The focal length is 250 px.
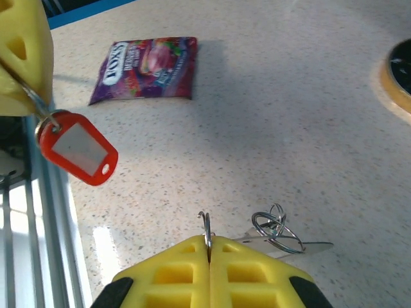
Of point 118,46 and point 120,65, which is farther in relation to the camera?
point 118,46

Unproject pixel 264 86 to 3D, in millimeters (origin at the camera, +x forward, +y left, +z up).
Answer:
(382, -88, 107)

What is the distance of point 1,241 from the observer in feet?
0.98

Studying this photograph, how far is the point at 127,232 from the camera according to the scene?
29.0 centimetres

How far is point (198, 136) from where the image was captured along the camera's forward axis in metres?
0.35

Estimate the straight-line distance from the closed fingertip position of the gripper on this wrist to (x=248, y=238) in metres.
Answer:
0.19

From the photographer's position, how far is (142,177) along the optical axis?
325 millimetres

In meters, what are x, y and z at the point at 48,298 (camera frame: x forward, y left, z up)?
(0.264, 0.169, -0.151)

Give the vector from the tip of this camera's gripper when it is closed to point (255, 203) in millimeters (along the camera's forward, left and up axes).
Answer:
(199, -56, -20)

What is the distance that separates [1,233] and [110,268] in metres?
0.15

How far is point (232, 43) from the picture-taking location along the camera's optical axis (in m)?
0.44

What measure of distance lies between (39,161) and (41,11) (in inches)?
13.19

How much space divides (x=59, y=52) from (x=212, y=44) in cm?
29.4

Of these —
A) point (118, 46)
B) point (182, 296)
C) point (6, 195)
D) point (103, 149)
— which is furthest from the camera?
point (118, 46)

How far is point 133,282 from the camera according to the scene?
0.06 metres

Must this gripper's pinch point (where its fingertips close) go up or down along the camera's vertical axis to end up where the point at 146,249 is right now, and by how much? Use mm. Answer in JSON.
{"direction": "down", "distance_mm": 69}

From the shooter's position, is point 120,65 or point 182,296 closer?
point 182,296

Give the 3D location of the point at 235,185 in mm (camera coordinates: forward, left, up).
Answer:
(307, -35, -35)

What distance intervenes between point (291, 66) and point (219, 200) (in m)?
0.25

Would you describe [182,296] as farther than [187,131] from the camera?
No

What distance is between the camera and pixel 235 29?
0.46 m

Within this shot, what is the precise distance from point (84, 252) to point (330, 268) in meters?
0.27

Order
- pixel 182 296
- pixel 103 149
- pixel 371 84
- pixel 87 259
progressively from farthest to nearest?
1. pixel 371 84
2. pixel 87 259
3. pixel 103 149
4. pixel 182 296

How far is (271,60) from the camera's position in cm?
40.9

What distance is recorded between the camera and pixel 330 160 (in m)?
0.31

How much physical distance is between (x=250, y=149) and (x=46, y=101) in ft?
0.89

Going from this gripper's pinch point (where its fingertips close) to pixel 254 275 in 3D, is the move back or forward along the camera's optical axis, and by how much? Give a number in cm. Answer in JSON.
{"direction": "back", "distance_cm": 2.1}
